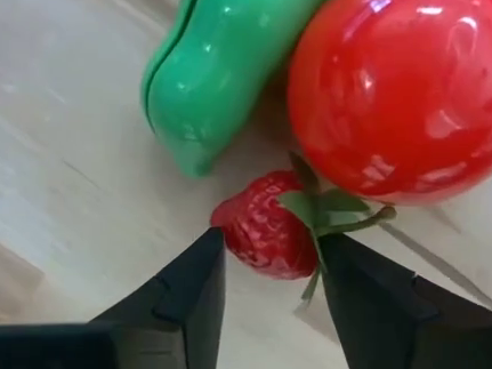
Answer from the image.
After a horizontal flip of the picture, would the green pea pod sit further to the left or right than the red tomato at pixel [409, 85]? right
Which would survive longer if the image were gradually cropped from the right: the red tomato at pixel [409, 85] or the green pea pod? the green pea pod
